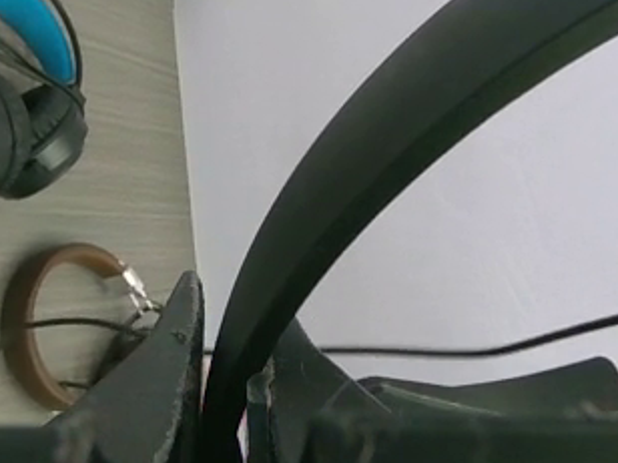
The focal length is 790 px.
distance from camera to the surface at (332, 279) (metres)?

0.903 metres, roughly.

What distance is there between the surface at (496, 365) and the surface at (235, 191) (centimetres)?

I get 36.1 centimetres.

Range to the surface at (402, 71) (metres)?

0.091 metres from the camera.

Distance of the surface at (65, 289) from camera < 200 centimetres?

Yep.

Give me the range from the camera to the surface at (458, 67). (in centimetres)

The depth is 8.4 centimetres.

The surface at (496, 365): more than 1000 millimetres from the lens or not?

Nope.

